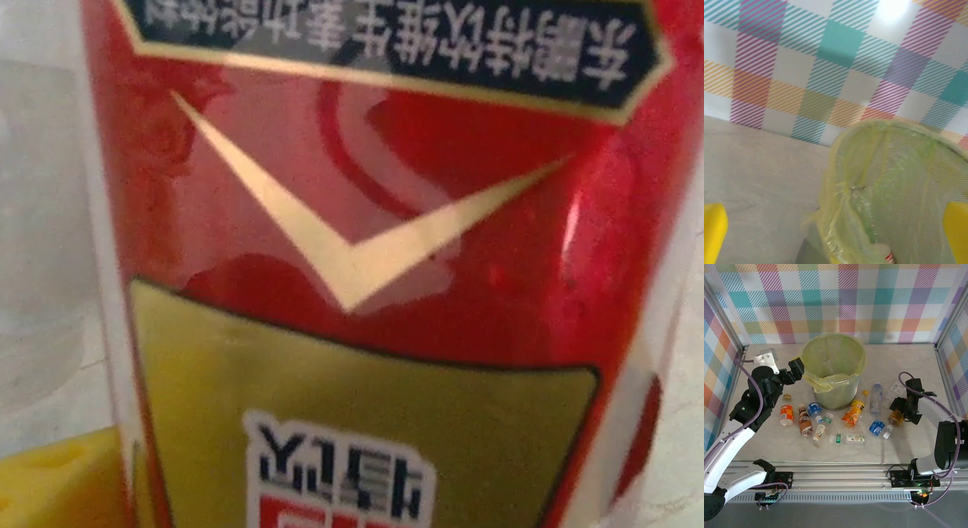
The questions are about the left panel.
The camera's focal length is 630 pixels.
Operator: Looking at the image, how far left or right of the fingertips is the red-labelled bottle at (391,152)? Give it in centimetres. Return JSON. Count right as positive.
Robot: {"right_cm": -0.5}
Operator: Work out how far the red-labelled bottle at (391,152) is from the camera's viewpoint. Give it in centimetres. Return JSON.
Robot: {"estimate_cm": 4.8}
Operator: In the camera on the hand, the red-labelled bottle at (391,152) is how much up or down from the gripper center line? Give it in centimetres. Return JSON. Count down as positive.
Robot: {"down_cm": -5.6}
